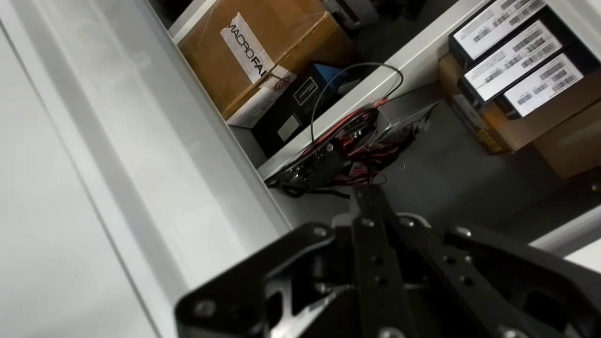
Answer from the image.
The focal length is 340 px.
Question: Distance between point (377, 222) and point (426, 230) please
Report lengths in centimetres. Tell me briefly.
Answer: Looks like 1.7 cm.

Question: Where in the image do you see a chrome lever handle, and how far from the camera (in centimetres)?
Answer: I can't answer that: there isn't a chrome lever handle in the photo.

Question: Point to a brown box, then give the depth in centimetres.
Answer: (262, 42), 53.8 cm

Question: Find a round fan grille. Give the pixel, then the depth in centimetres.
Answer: I don't see any round fan grille in this image.

